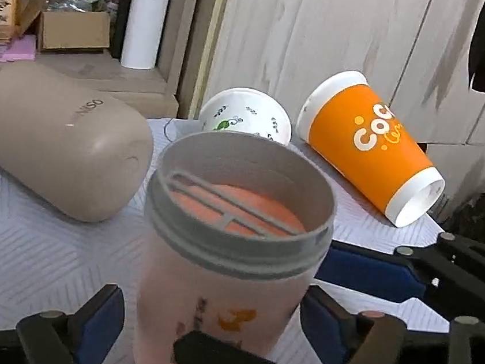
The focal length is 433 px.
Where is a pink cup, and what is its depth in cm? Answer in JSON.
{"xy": [232, 264], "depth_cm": 11.4}
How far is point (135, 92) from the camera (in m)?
0.638
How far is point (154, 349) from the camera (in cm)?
15.1
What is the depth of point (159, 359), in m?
0.151
